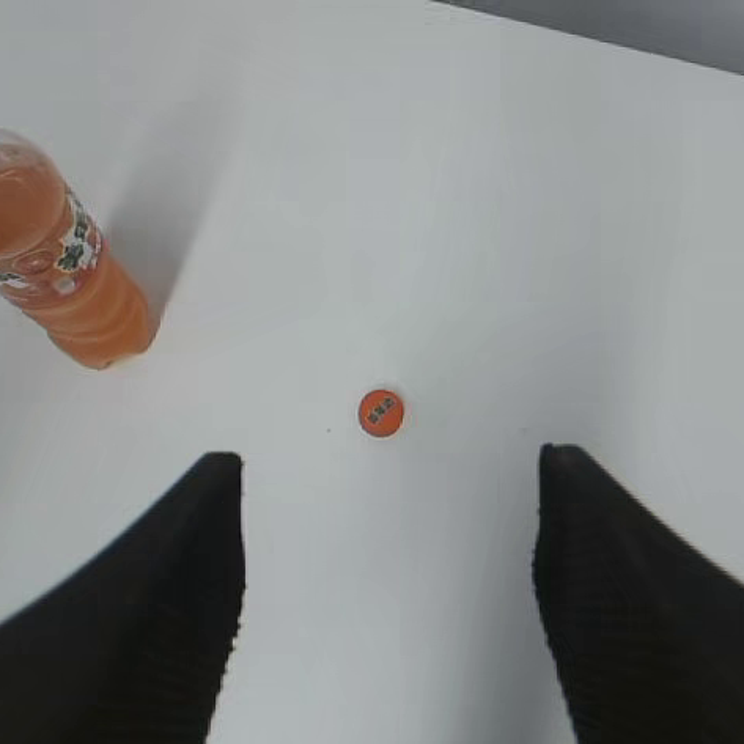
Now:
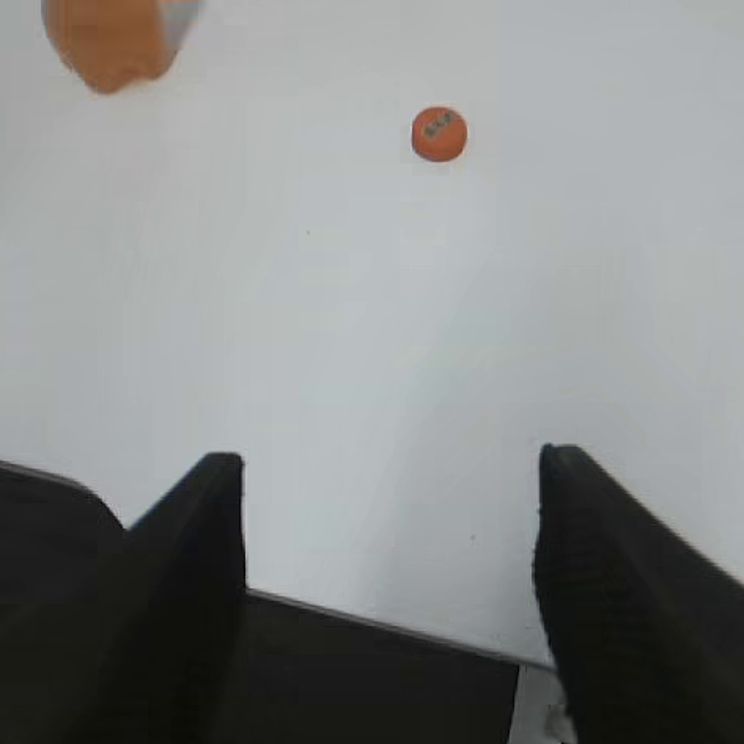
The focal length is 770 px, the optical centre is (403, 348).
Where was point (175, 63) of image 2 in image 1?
[154, 340]
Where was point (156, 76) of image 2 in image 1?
[139, 351]
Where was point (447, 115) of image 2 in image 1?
[387, 400]
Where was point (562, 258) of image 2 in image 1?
[474, 531]
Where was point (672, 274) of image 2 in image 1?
hidden
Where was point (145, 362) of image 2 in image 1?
hidden
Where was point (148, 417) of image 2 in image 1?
hidden
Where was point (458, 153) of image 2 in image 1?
[400, 427]
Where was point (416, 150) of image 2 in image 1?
[364, 430]
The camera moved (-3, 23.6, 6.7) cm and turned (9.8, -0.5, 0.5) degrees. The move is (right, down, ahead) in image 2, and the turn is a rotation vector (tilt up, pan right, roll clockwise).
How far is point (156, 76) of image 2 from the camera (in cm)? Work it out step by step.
In image 1: (139, 351)
Lens distortion: small
Without the rotation = (139, 351) rotated by (-9.8, 0.5, -0.5) degrees = (143, 486)
Parallax in y = 486 - 76 = 410 px
Pixels from centre = 486 - 348 = 138 px
Depth = (focal length · move down - pixels from centre · move ahead) / parallax = (770 · 23.6 - 138 · 6.7) / 410 = (18172 - 924.6) / 410 = 17247.4 / 410 = 42.1 cm
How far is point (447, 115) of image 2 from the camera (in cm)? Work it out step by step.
In image 1: (387, 400)
Lens distortion: small
Without the rotation = (387, 400) rotated by (-9.8, 0.5, -0.5) degrees = (394, 535)
Parallax in y = 535 - 115 = 420 px
Pixels from centre = 535 - 348 = 187 px
Depth = (focal length · move down - pixels from centre · move ahead) / parallax = (770 · 23.6 - 187 · 6.7) / 420 = (18172 - 1252.9) / 420 = 16919.1 / 420 = 40.3 cm
